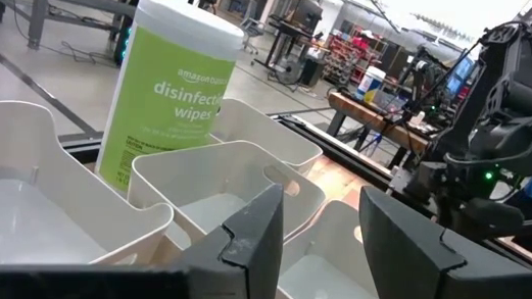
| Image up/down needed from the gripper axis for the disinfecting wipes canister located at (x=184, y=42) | Up. |
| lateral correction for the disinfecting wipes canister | 11.0cm to the left. |
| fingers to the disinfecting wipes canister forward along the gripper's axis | 21.4cm. |
